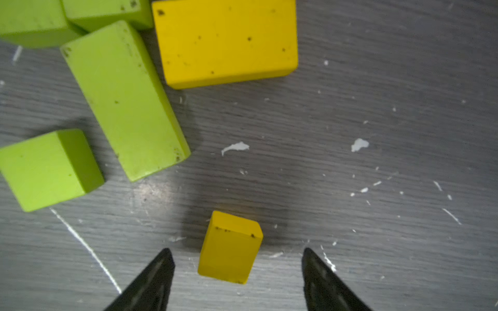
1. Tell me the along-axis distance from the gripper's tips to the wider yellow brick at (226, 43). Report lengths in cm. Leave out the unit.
2.5
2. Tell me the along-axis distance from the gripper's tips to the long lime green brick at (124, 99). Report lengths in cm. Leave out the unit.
1.7
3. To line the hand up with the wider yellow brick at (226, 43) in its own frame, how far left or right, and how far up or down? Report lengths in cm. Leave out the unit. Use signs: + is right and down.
-0.7, -9.5
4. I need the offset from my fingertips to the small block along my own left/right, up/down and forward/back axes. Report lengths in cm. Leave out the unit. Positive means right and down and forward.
-0.6, -0.5, +0.1
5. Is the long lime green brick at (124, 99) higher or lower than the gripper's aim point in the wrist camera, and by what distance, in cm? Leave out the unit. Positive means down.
-7.4
